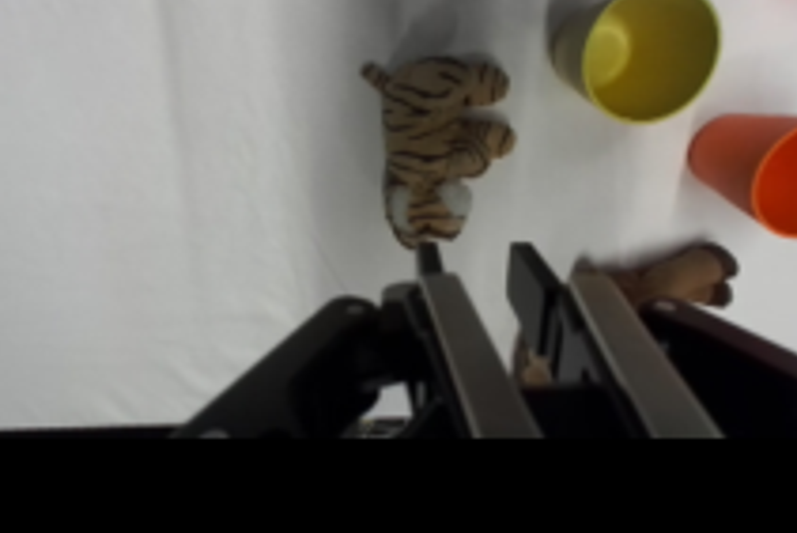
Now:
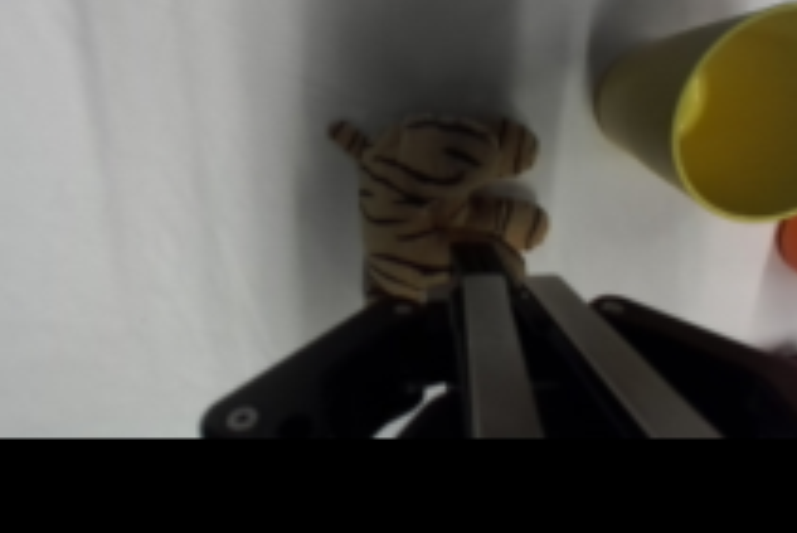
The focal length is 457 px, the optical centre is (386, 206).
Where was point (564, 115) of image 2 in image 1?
[529, 61]
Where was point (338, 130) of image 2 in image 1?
[368, 71]
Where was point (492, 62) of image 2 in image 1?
[478, 22]
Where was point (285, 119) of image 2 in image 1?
[331, 61]
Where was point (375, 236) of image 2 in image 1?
[394, 139]
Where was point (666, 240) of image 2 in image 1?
[604, 156]
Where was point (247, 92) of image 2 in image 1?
[305, 42]
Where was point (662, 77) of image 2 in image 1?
[582, 30]
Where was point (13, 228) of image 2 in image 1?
[141, 138]
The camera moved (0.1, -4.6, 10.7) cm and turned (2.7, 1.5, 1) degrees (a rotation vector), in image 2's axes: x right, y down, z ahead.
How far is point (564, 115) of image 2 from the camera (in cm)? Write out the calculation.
In image 1: (529, 61)
Lens distortion: small
Without the rotation = (529, 61) rotated by (-2.7, -1.5, -1) degrees = (512, 83)
Shift in x = 512 - 564 = -52 px
Pixels from centre = 512 - 386 = 126 px
Depth = (focal length × move right - pixels from centre × move ahead) / shift = (457 × 0.1 - 126 × 10.7) / (-52) = (45.7 - 1348.2) / (-52) = -1302.5 / (-52) = 25.0 cm
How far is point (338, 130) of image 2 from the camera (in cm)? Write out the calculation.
In image 1: (368, 71)
Lens distortion: small
Without the rotation = (368, 71) rotated by (-2.7, -1.5, -1) degrees = (354, 94)
Shift in y = 94 - 130 = -36 px
Pixels from centre = 94 - 206 = -112 px
Depth = (focal length × move down - pixels from centre × move ahead) / shift = (457 × (-4.6) - (-112) × 10.7) / (-36) = (-2102.2 - (-1198.4)) / (-36) = -903.8 / (-36) = 25.1 cm
